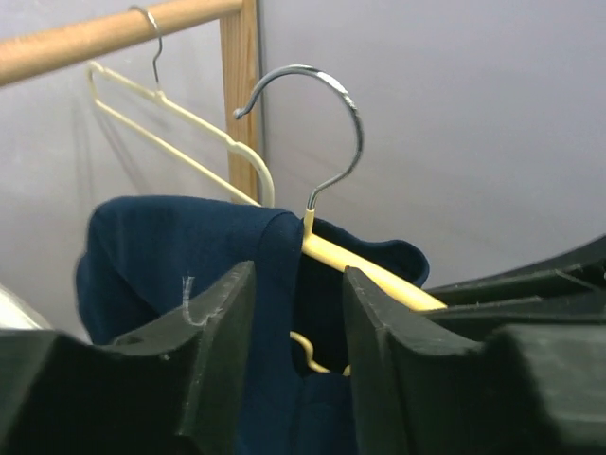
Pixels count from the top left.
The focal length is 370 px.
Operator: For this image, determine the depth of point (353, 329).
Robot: 10.9 cm.
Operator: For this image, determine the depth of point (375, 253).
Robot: 22.1 cm.
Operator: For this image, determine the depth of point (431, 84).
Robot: 52.8 cm.
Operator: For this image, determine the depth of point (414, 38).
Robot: 51.2 cm.
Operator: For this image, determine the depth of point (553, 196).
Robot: 49.3 cm.
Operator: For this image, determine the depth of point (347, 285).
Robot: 12.3 cm.
